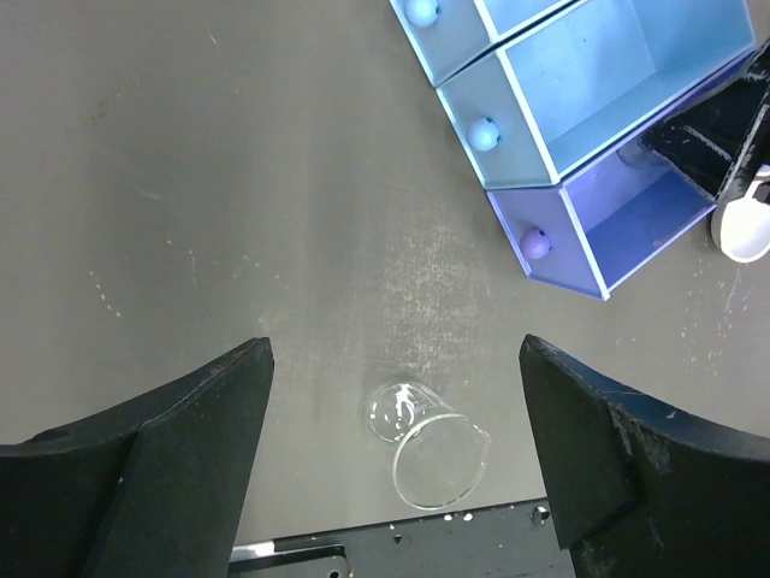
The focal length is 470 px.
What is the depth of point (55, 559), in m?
0.061
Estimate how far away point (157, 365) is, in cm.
26.8
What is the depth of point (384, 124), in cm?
29.0
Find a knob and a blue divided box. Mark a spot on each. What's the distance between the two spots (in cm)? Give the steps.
Knob: pixel (483, 133), depth ≈ 27.0 cm
Blue divided box: pixel (544, 102), depth ≈ 31.8 cm
Difference in the image plane ≈ 6.3 cm
Depth difference = 31.8 − 27.0 = 4.8 cm
Total distance = √(difference in the image plane² + depth difference²) = √(6.3² + 4.8²) = 7.9 cm
